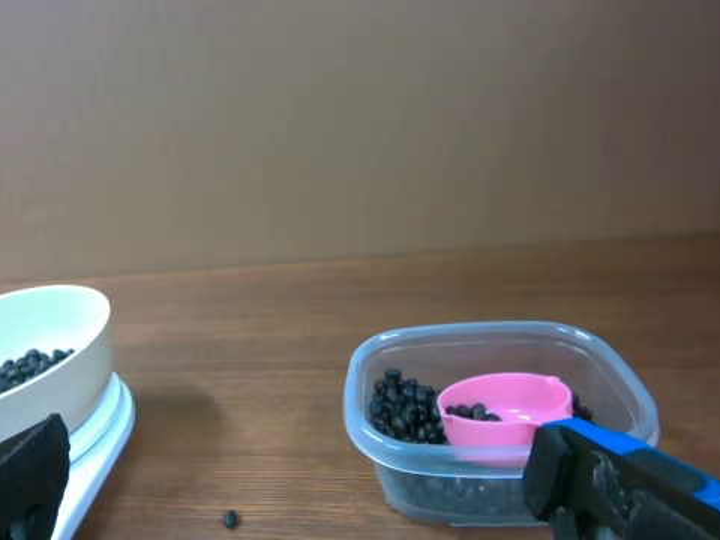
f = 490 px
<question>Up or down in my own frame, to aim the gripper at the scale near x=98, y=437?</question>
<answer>In the gripper frame, pointing straight at the scale near x=98, y=437 requires the gripper to move down.</answer>
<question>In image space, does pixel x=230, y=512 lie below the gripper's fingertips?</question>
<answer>Yes.</answer>
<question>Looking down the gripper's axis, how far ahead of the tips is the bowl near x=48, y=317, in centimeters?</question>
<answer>About 28.2 cm.</answer>
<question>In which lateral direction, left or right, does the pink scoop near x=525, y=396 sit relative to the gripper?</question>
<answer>That's right.</answer>
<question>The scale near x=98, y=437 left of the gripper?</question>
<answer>Yes.</answer>
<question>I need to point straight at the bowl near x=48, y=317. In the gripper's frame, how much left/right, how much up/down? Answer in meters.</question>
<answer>The alignment correction needed for the bowl near x=48, y=317 in the gripper frame is 0.219 m to the left and 0.136 m down.</answer>
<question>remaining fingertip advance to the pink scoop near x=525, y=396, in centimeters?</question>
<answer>17.2 cm.</answer>
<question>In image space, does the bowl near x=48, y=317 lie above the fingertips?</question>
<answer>Yes.</answer>
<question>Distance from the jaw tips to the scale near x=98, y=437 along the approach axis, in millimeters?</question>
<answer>Approximately 187 mm.</answer>
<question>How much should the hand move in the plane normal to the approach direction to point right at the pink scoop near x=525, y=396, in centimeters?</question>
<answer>The gripper should go 13.7 cm to the right and 12.8 cm down.</answer>
